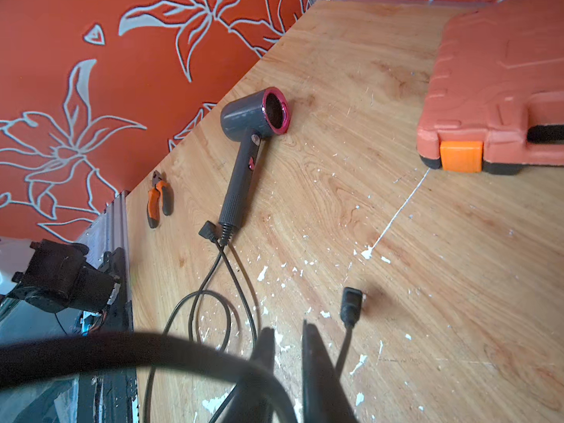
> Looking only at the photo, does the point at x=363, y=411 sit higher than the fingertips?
No
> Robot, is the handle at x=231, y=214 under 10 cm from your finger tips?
No
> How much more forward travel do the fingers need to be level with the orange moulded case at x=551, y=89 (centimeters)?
Approx. 17.3 cm
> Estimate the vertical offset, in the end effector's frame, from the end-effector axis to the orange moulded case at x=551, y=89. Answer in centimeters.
Up: 6.1 cm
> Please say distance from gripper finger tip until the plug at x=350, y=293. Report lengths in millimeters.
Approx. 185 mm
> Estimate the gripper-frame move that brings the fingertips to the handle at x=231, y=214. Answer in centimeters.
Left: 9.1 cm / down: 11.9 cm / forward: 27.9 cm
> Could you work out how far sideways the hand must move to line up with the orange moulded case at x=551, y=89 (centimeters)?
Right: 21.9 cm
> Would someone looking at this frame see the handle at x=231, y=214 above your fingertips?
Yes
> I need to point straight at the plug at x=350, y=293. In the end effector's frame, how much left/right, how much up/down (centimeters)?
Right: 6.0 cm / down: 11.6 cm
